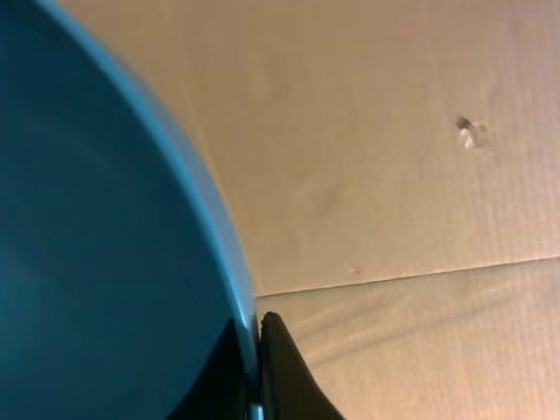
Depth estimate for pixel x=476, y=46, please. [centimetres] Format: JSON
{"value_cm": 25.8}
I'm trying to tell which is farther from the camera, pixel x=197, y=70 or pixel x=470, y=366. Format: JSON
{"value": "pixel x=470, y=366"}
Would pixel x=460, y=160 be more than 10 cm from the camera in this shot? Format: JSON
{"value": true}
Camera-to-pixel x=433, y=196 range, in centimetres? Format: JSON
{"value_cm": 29.8}
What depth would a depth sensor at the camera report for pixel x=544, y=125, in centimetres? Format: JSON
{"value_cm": 26.7}
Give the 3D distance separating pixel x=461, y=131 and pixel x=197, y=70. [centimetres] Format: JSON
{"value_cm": 20.1}
